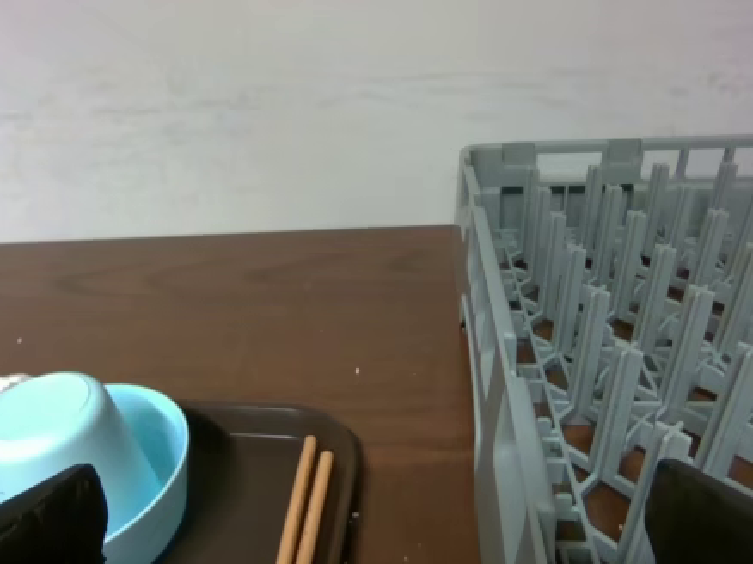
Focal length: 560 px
Find: distance between gripper tips and the cup. -> The gap is 19.3 centimetres.
Find: distance between gripper tips and the light-blue bowl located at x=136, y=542. -> The gap is 19.2 centimetres.
